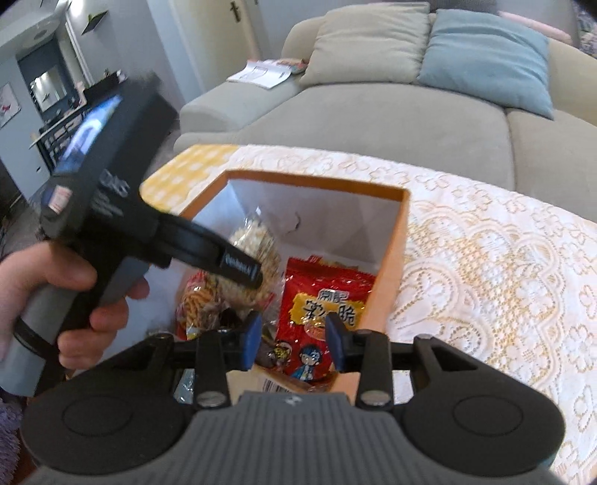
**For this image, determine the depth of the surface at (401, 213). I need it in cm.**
approx. 20.3 centimeters

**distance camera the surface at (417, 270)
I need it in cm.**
approx. 30.1 centimeters

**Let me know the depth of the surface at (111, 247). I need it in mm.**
approx. 112 millimeters

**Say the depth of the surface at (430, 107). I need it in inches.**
approx. 22.7 inches

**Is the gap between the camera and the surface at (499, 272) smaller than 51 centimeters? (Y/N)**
Y

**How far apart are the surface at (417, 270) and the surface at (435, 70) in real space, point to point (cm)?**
approx. 70.1 centimeters

